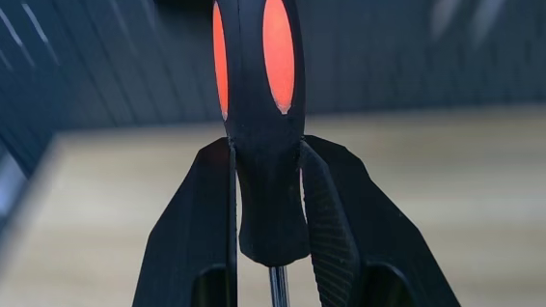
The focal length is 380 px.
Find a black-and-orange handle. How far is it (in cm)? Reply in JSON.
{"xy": [258, 37], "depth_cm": 9.1}
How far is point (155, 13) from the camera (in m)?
0.305
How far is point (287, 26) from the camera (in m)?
0.094
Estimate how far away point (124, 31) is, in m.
0.322
